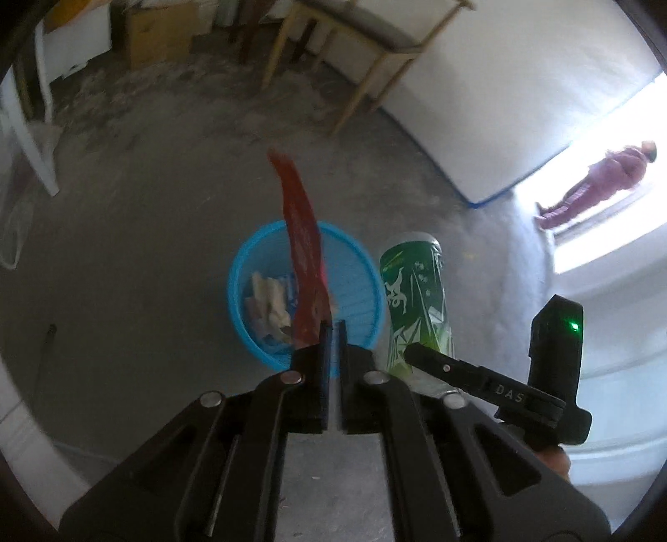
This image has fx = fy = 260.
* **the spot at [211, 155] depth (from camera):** 624 mm.
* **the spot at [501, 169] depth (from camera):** 894 mm.
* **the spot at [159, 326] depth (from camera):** 449 mm.
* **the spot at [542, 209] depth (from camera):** 1625 mm.
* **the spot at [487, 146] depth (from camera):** 871 mm.
